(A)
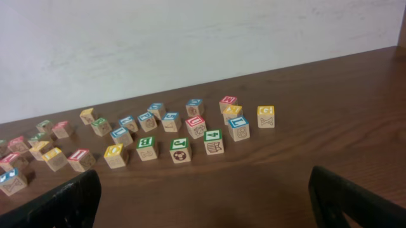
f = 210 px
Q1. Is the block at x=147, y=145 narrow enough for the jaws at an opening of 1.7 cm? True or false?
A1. false

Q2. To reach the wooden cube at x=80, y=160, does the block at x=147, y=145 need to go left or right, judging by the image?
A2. left

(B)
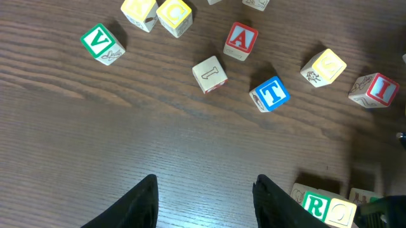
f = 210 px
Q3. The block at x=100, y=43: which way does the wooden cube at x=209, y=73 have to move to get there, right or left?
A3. left

